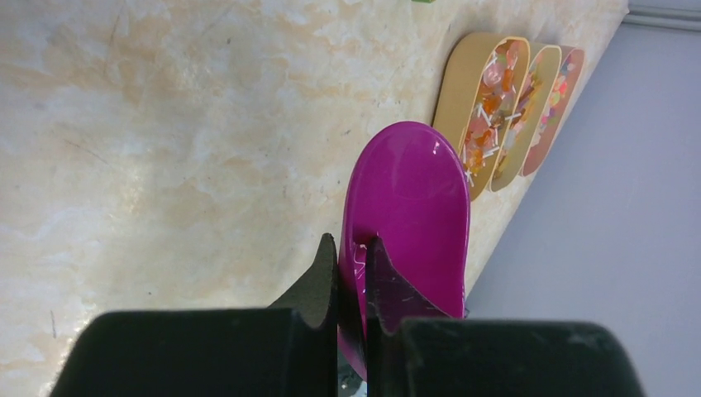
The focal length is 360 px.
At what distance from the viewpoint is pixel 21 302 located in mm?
182

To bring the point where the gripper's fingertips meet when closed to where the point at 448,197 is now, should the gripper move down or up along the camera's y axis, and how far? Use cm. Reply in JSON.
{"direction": "up", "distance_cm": 2.0}

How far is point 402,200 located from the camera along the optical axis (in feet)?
0.50

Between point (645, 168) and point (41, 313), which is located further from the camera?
point (645, 168)

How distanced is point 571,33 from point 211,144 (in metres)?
0.58

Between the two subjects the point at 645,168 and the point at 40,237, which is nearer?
the point at 40,237

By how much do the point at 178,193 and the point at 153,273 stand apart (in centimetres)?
5.7

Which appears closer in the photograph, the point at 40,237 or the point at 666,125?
the point at 40,237

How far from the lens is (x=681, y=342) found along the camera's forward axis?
61.6 cm

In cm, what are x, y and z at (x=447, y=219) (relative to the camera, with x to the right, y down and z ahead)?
(4.1, 0.9, 16.2)

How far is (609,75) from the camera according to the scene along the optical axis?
2.461 feet

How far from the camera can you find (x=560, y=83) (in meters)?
0.51

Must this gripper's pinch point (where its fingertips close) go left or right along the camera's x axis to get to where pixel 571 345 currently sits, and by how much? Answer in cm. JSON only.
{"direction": "right", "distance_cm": 2.0}

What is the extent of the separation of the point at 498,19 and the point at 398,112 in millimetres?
169

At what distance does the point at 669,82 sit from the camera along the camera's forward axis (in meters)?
0.69

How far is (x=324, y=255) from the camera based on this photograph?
11.6 centimetres

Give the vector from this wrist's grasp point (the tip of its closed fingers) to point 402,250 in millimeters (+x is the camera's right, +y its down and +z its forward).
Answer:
(21, 3, 9)

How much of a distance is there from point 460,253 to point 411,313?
94mm

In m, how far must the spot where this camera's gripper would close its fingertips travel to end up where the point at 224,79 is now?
0.13

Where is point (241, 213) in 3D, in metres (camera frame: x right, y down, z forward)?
(-0.082, 0.011, 0.256)

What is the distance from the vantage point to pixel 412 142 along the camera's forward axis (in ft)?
0.48

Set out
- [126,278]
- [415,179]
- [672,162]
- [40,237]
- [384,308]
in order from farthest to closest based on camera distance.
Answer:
1. [672,162]
2. [126,278]
3. [40,237]
4. [415,179]
5. [384,308]

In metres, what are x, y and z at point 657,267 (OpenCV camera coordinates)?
(0.556, 0.127, 0.651)

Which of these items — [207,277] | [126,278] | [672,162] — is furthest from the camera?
[672,162]

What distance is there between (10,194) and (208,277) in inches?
4.97

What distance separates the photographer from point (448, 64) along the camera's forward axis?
34.6cm

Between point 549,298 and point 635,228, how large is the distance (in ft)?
0.69
